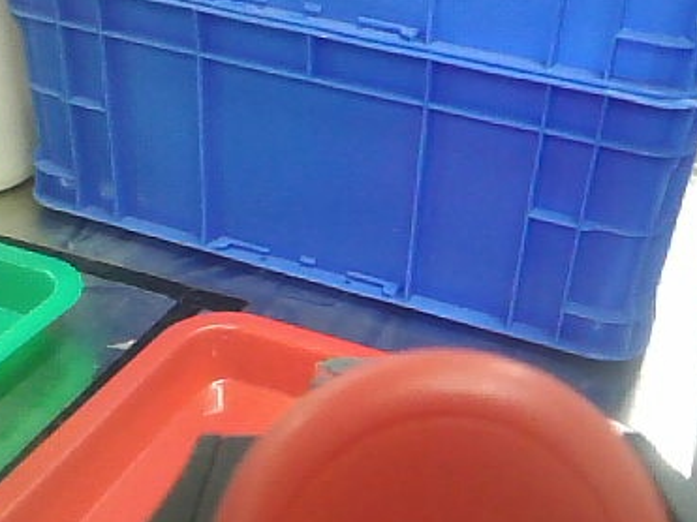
(1) What's the as-the-crow-flies distance from the crates at pixel (387,77) to the surface at (530,267)?
Solution: 13.1 centimetres.
(2) What's the as-the-crow-flies distance from the surface at (21,194) to the surface at (540,414)?
Solution: 63.2 centimetres.
(3) What's the as-the-crow-flies distance from the surface at (138,513) to the surface at (560,421)?
Solution: 36.5 centimetres.
(4) What's the as-the-crow-flies distance from the surface at (138,485) to the surface at (449,442)?
Solution: 37.6 centimetres.
(5) In this picture, how far from the camera is the surface at (21,194)?
Solution: 66.1 centimetres.
(6) How far into the scene is the surface at (138,513), counting from the camera?
Solution: 41.6 centimetres.
(7) Which is farther away in this picture, the surface at (449,442) or the crates at pixel (387,77)?
Solution: The crates at pixel (387,77).
